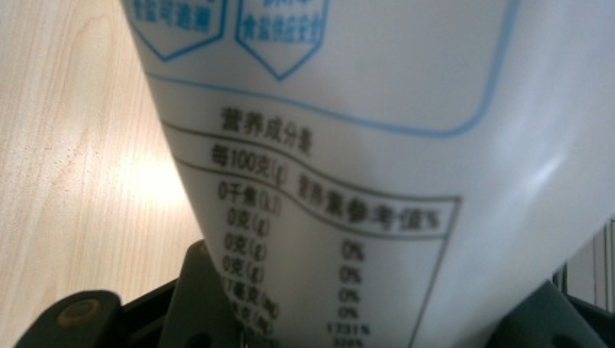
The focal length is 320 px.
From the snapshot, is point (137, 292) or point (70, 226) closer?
point (70, 226)

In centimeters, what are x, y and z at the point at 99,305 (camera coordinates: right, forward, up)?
(-4.4, 6.6, -2.8)

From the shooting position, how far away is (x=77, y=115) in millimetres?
175

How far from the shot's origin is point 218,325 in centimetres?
6.2

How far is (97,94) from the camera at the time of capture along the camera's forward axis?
0.190m

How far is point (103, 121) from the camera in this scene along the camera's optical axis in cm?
19.7

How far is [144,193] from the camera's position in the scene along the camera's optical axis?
25.6 cm

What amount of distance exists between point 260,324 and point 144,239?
237 millimetres

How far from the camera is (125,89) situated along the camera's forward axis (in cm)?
21.7

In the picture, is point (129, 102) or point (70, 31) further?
point (129, 102)

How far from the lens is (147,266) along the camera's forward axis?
0.271 m

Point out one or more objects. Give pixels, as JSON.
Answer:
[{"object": "pouch", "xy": [348, 145]}]

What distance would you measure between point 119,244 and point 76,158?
0.257ft

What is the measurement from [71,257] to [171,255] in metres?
0.147

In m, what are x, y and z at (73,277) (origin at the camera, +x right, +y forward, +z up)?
(-0.136, 0.182, -0.060)

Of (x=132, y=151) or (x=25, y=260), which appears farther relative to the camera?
(x=132, y=151)

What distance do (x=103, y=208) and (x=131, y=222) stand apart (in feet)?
0.122

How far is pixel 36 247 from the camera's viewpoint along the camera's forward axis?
0.508 ft
